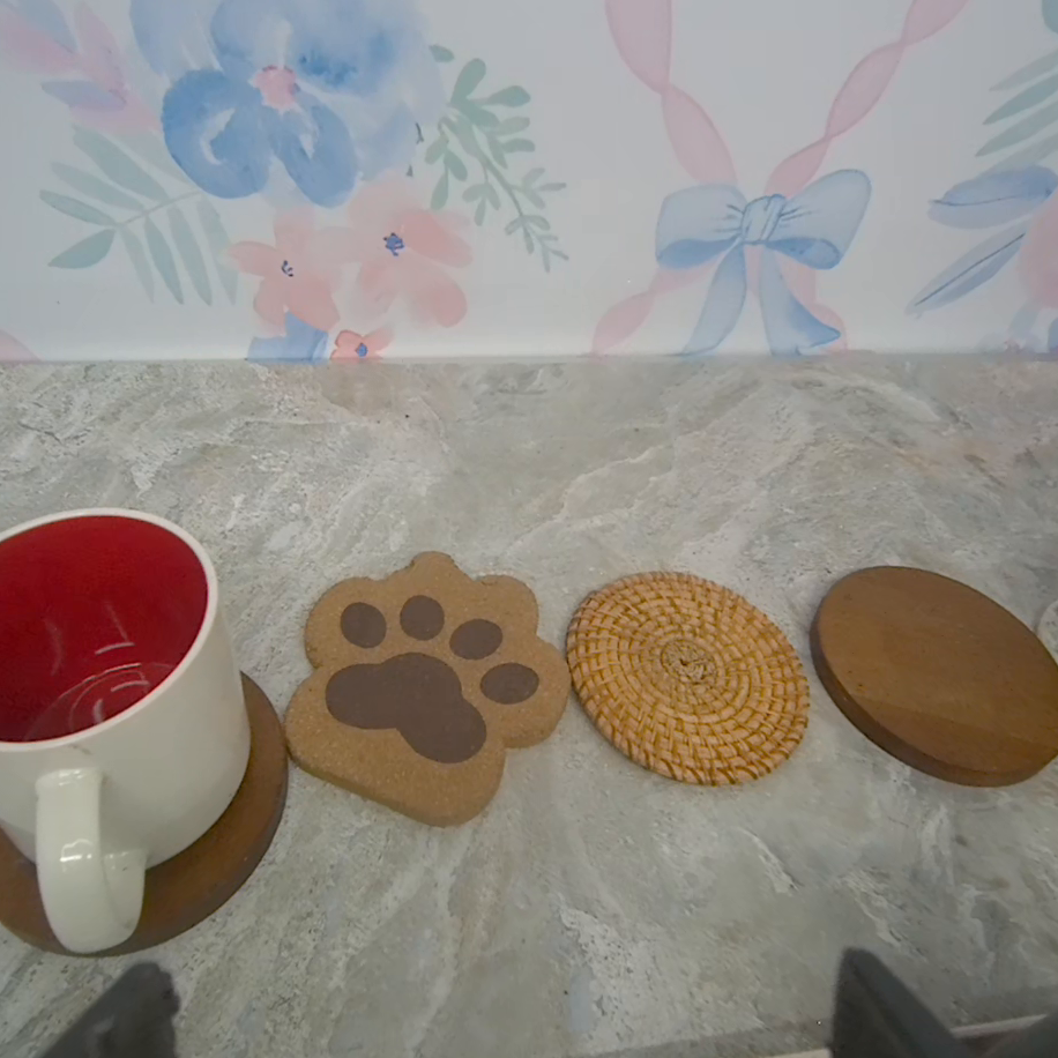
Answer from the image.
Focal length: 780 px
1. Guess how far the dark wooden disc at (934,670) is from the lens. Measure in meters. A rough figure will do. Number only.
0.34
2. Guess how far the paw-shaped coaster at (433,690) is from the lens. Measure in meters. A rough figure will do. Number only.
0.32
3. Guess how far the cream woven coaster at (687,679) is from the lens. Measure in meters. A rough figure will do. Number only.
0.34
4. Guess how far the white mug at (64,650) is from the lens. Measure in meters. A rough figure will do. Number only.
0.27
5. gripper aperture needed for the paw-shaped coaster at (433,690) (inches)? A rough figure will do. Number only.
4
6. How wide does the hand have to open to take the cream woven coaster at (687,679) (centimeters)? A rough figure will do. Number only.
11
